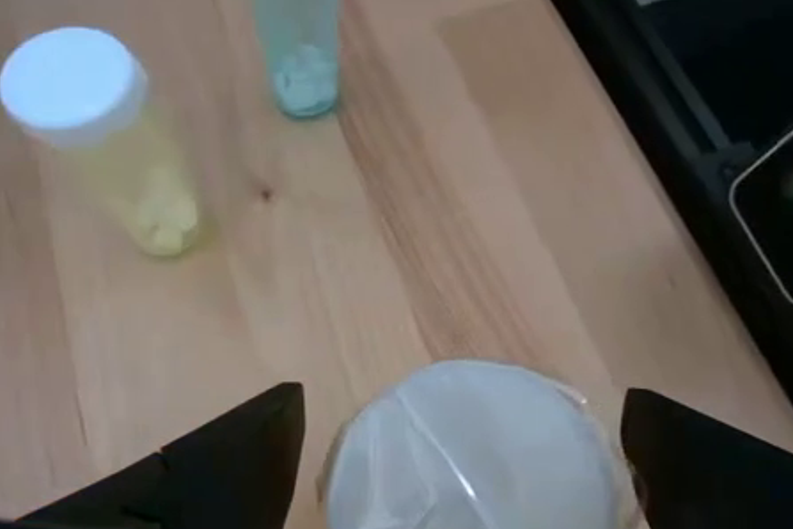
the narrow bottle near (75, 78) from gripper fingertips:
0.106m
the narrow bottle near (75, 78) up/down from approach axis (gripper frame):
0.061m up
